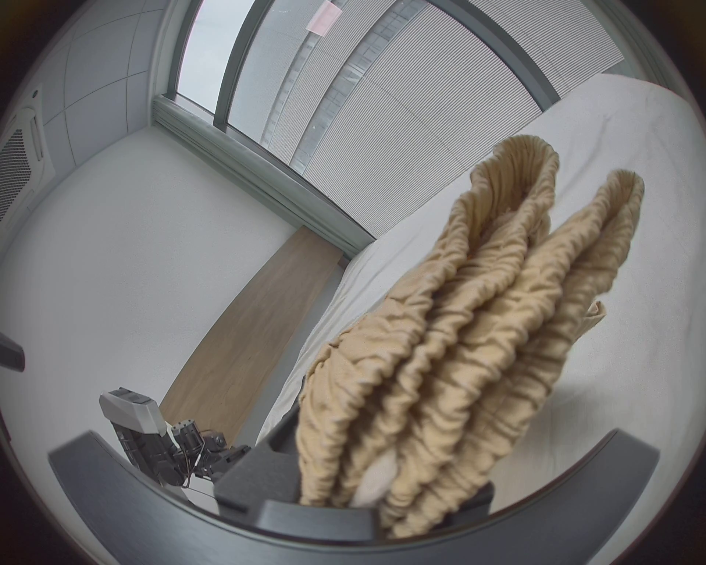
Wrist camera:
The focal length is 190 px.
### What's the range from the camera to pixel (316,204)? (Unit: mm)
Depth: 1234 mm.

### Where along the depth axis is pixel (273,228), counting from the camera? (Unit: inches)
Roughly 53.2 in from the viewpoint.

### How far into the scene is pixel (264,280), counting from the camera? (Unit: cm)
It's roughly 109.8 cm from the lens.

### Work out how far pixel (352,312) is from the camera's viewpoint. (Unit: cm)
I'd say 79.8 cm.

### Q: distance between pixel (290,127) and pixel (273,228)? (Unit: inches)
approx 29.0 in

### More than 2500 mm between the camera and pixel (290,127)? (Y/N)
N

